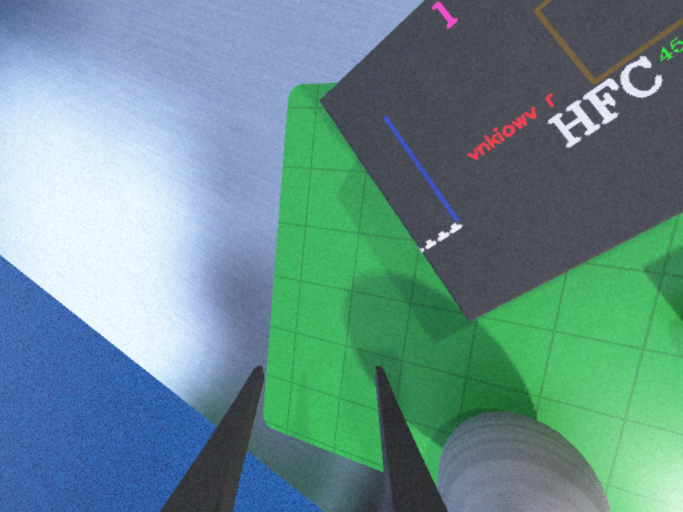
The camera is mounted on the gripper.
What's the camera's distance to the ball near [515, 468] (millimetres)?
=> 122 mm
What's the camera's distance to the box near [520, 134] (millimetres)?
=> 99 mm
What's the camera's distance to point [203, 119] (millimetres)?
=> 222 mm
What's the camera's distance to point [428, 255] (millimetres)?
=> 112 mm
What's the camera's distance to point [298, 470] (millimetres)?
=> 223 mm
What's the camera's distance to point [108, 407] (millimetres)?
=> 1567 mm
